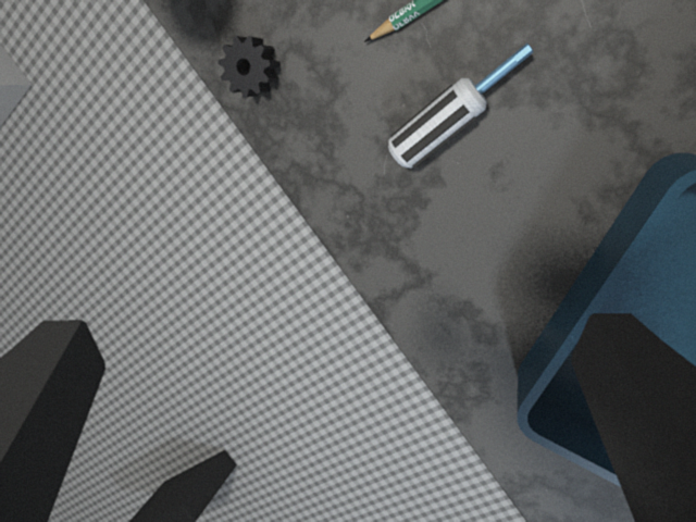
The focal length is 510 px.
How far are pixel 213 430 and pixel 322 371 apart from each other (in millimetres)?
428

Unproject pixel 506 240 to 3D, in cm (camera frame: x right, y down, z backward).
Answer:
(10.5, -1.3, -34.1)

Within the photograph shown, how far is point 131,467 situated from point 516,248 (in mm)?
1678

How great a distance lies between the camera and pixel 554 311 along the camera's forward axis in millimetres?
347

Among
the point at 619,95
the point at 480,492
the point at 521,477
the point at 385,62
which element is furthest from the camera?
the point at 480,492

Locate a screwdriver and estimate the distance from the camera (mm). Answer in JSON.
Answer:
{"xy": [447, 115], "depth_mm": 303}

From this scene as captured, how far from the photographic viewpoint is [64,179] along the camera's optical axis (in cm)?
134.3

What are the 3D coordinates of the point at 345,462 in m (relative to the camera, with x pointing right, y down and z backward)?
(-0.007, 0.539, -1.368)

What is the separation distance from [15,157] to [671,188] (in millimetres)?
1549

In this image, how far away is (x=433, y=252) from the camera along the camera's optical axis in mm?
359

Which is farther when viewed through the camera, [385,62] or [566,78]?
[385,62]

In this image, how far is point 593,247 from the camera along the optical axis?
0.325 meters

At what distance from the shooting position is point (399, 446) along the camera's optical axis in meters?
1.296

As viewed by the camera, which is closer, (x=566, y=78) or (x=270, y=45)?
(x=566, y=78)

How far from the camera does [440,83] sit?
12.64 inches

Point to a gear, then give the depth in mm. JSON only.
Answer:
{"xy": [240, 64], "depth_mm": 345}

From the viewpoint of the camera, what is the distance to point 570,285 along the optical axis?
0.338 m

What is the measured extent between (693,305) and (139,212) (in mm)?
1245

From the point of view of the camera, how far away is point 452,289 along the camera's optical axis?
1.193 ft
